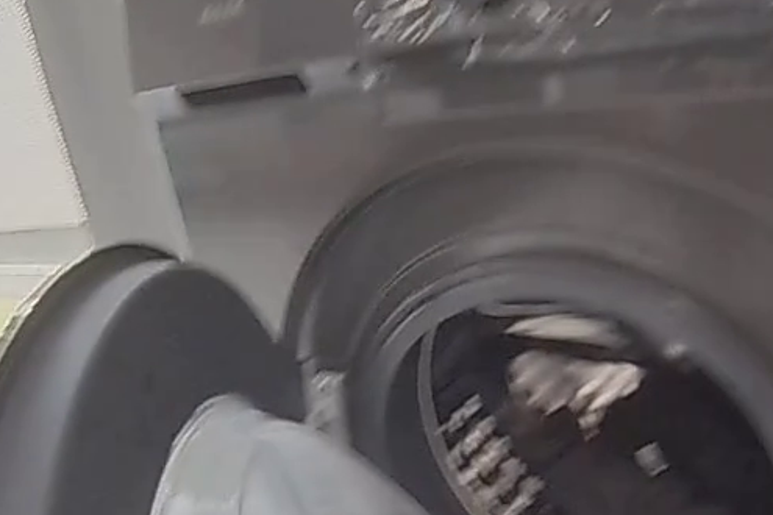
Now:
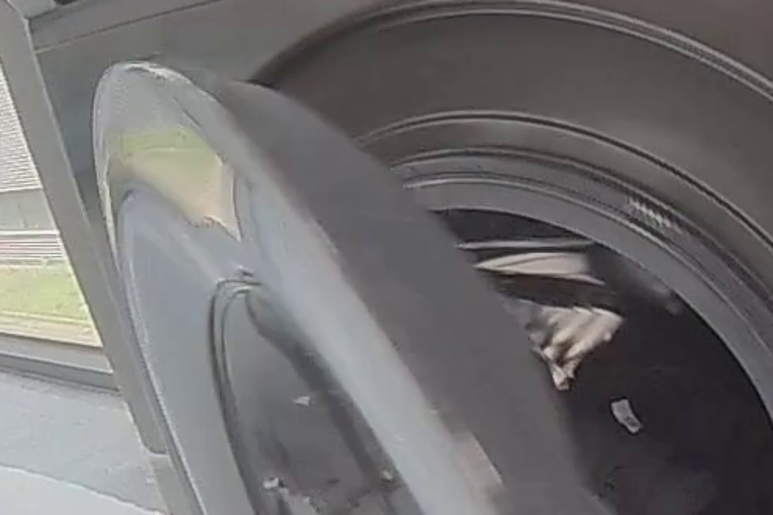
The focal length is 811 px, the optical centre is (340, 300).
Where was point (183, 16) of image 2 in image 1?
[306, 130]
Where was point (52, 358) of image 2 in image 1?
hidden
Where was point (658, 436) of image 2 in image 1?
[679, 476]
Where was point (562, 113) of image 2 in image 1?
[621, 231]
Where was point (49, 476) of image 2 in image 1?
out of view
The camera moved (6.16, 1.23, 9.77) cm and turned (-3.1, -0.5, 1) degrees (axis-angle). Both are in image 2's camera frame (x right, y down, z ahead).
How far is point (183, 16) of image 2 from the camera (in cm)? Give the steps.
In image 1: (306, 130)
Lens distortion: too large to triangulate
Depth by eye ≈ 38.9 cm
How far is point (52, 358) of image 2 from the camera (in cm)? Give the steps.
In image 1: hidden, so can't triangulate
Depth by eye ≈ 185.2 cm
